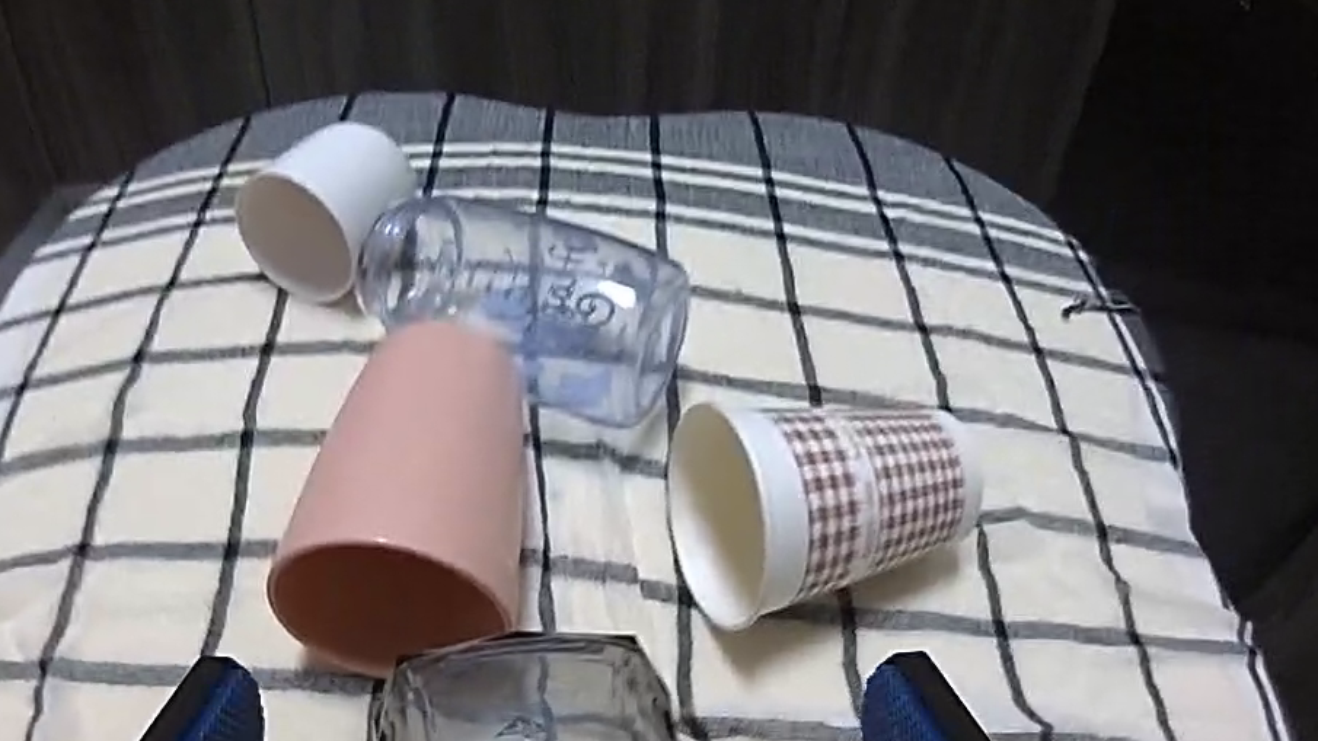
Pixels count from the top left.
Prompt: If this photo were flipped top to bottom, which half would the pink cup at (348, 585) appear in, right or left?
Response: left

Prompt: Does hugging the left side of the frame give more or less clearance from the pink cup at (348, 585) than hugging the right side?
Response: less

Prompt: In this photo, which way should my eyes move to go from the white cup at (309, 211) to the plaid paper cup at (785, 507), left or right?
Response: right

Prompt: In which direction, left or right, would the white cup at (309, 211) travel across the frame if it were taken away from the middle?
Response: left

